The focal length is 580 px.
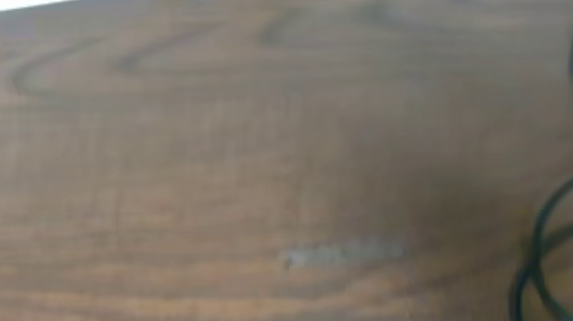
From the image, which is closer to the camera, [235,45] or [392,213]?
[392,213]

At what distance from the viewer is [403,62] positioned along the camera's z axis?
48.1cm

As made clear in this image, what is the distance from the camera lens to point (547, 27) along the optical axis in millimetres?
479

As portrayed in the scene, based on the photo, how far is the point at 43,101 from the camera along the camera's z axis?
52.4 cm

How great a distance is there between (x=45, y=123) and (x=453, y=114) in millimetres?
348

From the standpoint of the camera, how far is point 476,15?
497 millimetres

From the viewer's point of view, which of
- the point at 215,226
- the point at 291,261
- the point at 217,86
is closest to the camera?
the point at 291,261

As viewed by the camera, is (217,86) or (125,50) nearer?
(217,86)

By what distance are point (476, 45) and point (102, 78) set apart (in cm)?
32.9

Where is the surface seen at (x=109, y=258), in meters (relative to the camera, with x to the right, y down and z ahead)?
(-0.131, 0.072, 0.423)

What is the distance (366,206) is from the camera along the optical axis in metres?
0.412

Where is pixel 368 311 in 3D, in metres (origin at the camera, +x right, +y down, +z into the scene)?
(0.053, 0.098, 0.369)

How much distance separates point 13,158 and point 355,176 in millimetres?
294

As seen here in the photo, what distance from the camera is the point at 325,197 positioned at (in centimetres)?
42.2

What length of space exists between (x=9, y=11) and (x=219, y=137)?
303 millimetres

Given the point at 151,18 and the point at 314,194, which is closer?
the point at 314,194

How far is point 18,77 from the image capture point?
0.547 meters

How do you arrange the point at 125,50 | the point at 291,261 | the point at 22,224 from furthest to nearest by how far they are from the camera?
1. the point at 125,50
2. the point at 22,224
3. the point at 291,261

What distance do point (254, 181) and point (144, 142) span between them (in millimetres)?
106

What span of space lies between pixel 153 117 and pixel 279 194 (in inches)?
5.47

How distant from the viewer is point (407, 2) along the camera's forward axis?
1.703 ft

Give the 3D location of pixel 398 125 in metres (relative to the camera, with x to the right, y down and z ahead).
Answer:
(0.086, -0.027, 0.448)

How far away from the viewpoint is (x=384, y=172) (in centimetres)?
42.6
